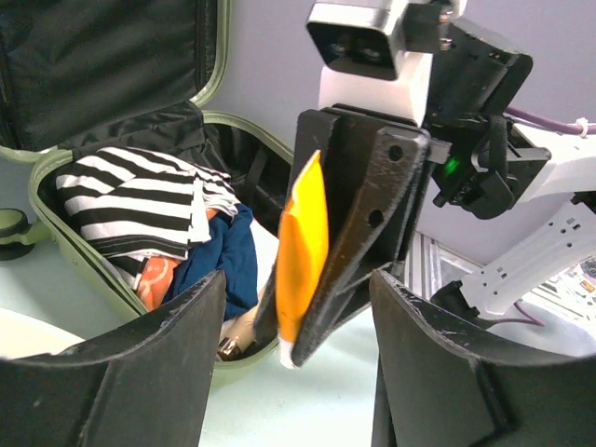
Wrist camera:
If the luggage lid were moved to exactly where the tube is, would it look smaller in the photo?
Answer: no
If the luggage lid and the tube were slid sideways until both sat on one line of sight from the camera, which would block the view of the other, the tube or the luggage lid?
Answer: the tube
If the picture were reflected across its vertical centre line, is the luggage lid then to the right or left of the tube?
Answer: right
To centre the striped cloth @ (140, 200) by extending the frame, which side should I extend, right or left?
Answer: left
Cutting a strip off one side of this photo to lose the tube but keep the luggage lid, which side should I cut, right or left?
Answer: right
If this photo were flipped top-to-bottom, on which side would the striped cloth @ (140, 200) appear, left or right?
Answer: left
